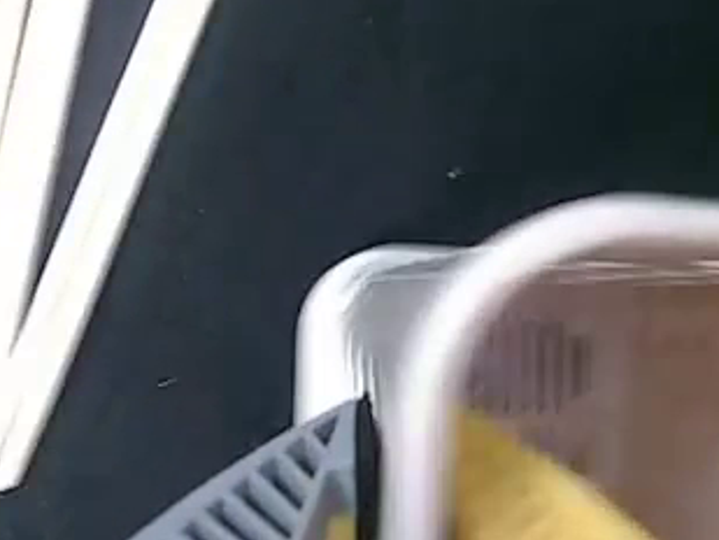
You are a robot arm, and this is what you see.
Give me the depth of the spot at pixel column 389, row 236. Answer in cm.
About 26.7 centimetres
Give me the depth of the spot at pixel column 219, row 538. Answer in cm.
About 11.0 centimetres
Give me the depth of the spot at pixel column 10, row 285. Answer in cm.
About 26.6 centimetres
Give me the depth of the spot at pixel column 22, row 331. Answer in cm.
About 26.6 centimetres
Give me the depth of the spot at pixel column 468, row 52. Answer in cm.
About 26.7 centimetres
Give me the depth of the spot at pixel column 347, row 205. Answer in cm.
About 26.7 centimetres
